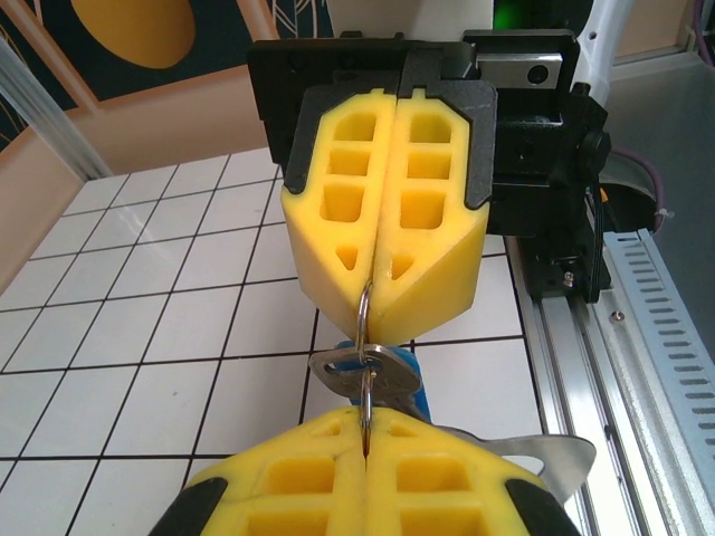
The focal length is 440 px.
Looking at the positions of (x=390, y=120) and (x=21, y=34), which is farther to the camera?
(x=21, y=34)

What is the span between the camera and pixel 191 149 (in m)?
0.808

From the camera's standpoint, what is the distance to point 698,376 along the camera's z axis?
331 mm

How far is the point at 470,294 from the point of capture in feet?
0.378

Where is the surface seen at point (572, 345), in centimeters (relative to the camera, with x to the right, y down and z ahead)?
(18.4, 6.4, 37.2)

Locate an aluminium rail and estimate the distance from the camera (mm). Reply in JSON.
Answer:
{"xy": [582, 357], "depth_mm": 365}

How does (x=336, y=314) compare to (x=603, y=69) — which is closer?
(x=336, y=314)

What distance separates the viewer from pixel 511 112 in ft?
0.481

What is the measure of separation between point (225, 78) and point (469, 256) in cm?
72.0

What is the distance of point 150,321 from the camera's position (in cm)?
52.2

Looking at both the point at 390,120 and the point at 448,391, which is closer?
the point at 390,120

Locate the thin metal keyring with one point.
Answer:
(362,335)

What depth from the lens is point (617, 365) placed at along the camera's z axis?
350 mm

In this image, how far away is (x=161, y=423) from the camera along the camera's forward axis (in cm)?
42.4

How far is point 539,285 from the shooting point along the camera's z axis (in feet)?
1.336

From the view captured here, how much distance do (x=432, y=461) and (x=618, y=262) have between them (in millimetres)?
415

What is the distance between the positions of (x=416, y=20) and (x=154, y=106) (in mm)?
742

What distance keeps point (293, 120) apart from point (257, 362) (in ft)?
1.104

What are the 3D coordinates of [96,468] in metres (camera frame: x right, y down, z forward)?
(-0.243, 0.186, 0.411)
